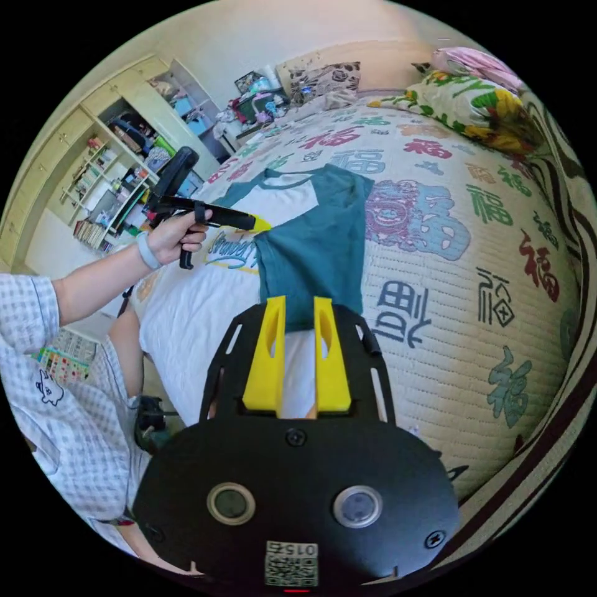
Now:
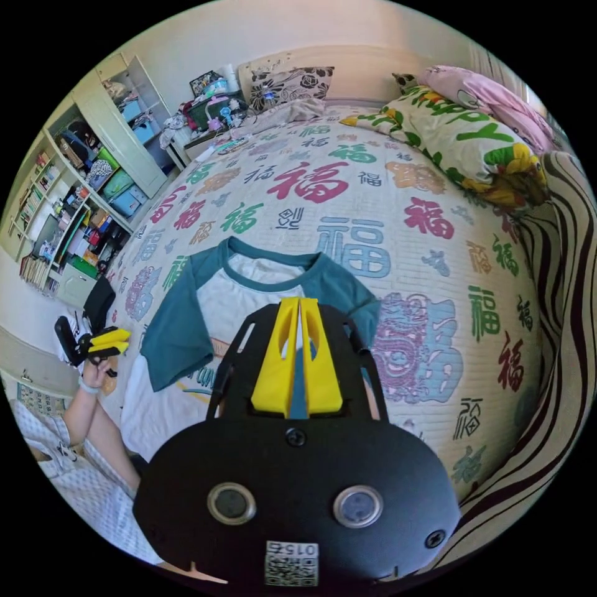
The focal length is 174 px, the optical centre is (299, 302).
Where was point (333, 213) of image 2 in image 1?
[344, 148]
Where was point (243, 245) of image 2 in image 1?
[275, 172]
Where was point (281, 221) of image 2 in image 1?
[305, 158]
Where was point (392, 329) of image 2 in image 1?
[382, 197]
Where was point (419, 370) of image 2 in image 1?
[412, 224]
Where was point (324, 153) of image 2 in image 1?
[347, 123]
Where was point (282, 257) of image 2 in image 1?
[301, 172]
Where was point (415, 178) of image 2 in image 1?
[421, 131]
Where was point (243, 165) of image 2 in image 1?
[284, 139]
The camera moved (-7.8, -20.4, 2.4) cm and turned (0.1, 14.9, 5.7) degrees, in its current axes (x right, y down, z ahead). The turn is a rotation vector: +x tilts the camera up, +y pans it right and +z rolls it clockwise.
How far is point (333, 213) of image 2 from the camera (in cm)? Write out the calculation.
In image 1: (344, 148)
Lens distortion: too large to triangulate
Estimated depth ≈ 31.0 cm
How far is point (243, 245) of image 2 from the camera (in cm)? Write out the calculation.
In image 1: (275, 172)
Lens distortion: too large to triangulate
Estimated depth ≈ 31.0 cm
